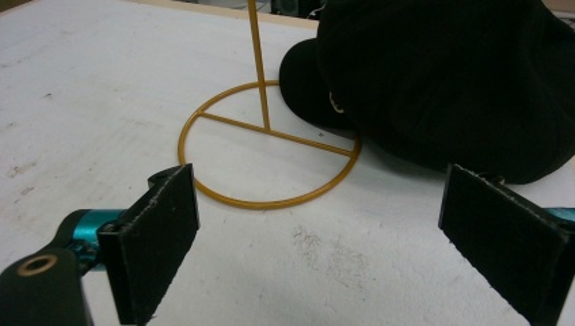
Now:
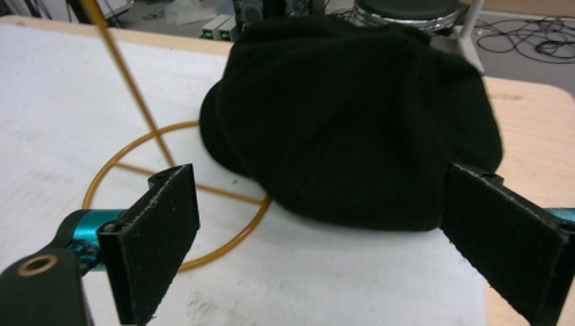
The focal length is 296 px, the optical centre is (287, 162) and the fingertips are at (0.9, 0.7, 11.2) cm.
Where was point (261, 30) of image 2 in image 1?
out of view
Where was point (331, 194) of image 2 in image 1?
[438, 138]
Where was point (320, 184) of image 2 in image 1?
[427, 128]
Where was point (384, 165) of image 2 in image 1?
[493, 112]
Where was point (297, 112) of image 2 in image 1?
[407, 58]
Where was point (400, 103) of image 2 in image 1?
[511, 54]
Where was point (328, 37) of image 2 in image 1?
out of view
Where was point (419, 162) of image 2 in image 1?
[531, 109]
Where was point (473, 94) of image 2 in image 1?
[573, 56]
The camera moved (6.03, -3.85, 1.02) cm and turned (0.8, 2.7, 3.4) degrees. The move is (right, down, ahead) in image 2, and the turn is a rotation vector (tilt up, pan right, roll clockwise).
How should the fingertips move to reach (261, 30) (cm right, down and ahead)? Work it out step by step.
Match in image 1: out of view, so can't triangulate
Depth by eye ≈ 23.5 cm
Right of the camera = (x - centre x) * depth / focal length = (261 - 287) * 23.5 / 296 = -2.1 cm
Down from the camera = (y - centre y) * depth / focal length = (30 - 162) * 23.5 / 296 = -10.5 cm
From the fingertips = (right, down, depth) - fingertips = (-2.1, -10.5, 23.5) - (0.9, 0.7, 11.2) = (-3.0, -11.2, 12.3) cm
Between the fingers? no
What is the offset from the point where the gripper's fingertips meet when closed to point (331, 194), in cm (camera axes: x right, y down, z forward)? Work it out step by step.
Match in image 1: (438, 138)
Lens distortion: small
With the camera's turn undone = (438, 138) rotated by (-0.8, -2.7, -3.4) degrees = (419, 134)
Parallax in x = 419 - 331 = 88 px
Pixels from centre = 419 - 287 = 132 px
Depth = (focal length * move right - pixels from centre * move ahead) / parallax = (296 * 6.03 - 132 * 1.02) / 88 = (1784.88 - 134.64) / 88 = 1650.24 / 88 = 18.8 cm
Right of the camera = (x - centre x) * depth / focal length = (331 - 287) * 18.8 / 296 = 2.8 cm
Down from the camera = (y - centre y) * depth / focal length = (194 - 162) * 18.8 / 296 = 2.0 cm
From the fingertips = (right, down, depth) - fingertips = (2.8, 2.0, 18.8) - (0.9, 0.7, 11.2) = (1.9, 1.3, 7.6) cm
Between the fingers? no
